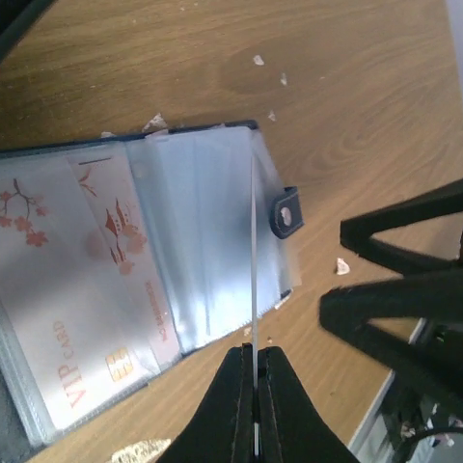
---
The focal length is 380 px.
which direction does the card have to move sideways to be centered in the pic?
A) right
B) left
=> A
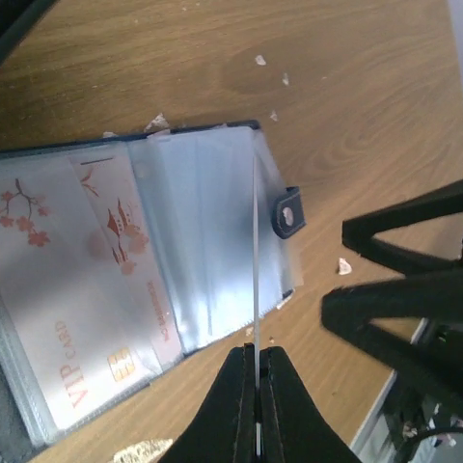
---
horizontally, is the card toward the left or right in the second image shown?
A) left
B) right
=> A
